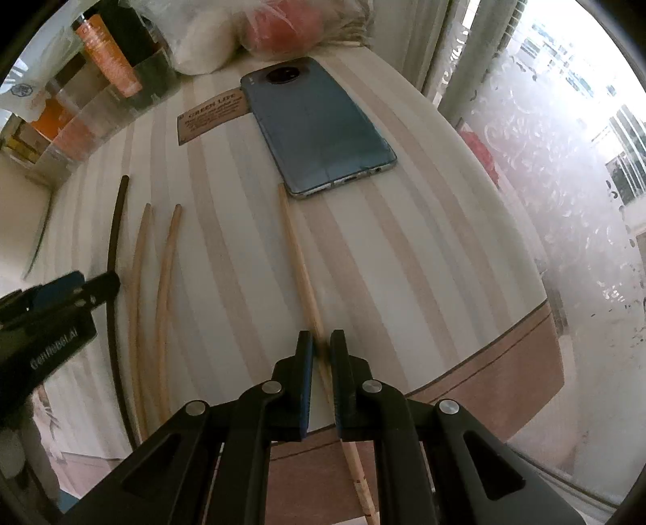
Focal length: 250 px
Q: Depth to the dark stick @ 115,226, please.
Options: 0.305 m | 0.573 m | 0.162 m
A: 0.162 m
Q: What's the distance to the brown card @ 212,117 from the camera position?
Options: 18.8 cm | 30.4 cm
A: 18.8 cm
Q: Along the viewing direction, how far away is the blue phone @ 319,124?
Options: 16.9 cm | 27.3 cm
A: 16.9 cm
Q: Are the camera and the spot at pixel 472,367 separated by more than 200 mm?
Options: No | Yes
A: No
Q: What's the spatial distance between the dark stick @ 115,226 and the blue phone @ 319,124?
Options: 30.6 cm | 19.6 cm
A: 19.6 cm
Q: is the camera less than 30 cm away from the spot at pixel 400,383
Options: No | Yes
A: Yes
